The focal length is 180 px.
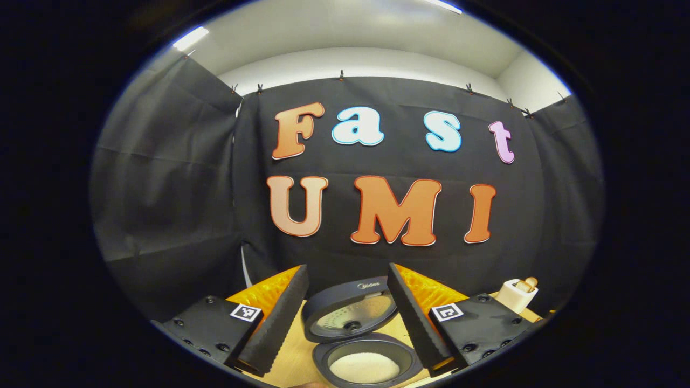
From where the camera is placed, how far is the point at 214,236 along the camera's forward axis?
0.61m

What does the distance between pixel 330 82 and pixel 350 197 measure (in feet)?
2.32

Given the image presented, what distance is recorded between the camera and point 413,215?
0.63 metres

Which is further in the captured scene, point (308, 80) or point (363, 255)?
point (308, 80)

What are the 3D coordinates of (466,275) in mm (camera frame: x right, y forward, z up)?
(577, 581, -422)

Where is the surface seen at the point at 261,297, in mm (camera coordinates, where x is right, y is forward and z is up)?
(-53, 84, -73)

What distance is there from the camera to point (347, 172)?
679mm

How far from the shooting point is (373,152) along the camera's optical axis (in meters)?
0.67

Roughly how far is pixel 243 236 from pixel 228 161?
1.524 feet

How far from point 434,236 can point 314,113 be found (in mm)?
815

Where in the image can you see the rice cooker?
(363, 360)

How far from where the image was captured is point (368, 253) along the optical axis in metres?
0.67

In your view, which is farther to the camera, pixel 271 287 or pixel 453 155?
pixel 453 155

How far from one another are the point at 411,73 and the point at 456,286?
1292 mm

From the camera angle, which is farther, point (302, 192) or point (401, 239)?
point (302, 192)

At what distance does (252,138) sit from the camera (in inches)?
31.11

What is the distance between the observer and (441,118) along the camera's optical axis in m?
0.62

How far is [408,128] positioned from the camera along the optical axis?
2.121 ft
